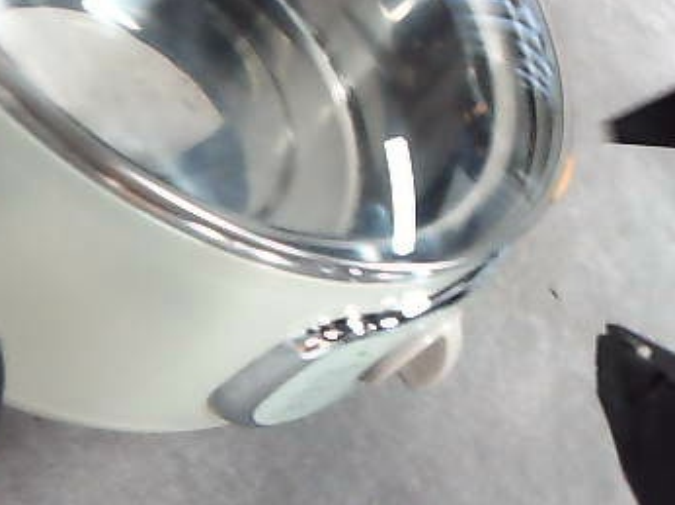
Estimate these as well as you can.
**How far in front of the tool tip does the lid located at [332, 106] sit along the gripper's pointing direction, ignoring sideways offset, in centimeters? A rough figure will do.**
26 cm.

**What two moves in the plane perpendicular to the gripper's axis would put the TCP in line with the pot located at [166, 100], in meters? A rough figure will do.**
0.06 m to the left and 0.03 m down.

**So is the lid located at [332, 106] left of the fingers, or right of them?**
Right.

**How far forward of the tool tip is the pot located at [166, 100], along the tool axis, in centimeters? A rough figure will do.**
27 cm.

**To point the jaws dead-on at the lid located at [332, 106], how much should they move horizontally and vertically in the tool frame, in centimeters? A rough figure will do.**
1 cm to the right and 3 cm down.

